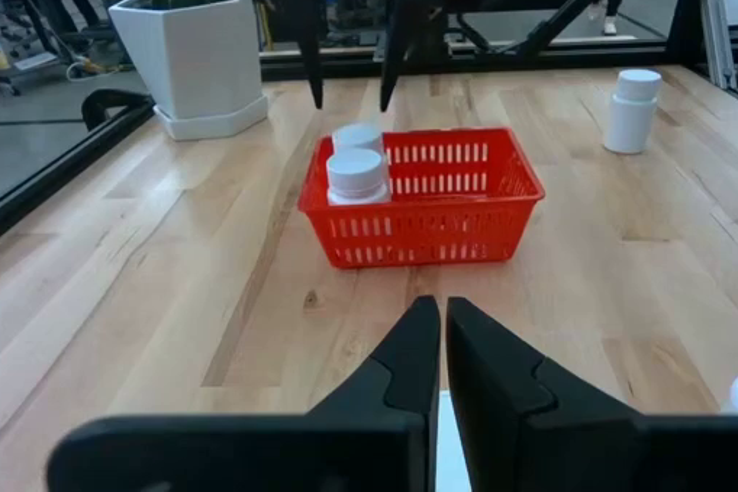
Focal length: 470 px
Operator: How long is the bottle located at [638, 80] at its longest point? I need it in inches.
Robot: approx. 3.0 inches
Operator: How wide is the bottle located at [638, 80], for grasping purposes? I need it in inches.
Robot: approx. 1.6 inches
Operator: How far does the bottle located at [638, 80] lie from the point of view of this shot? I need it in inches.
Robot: approx. 16.6 inches
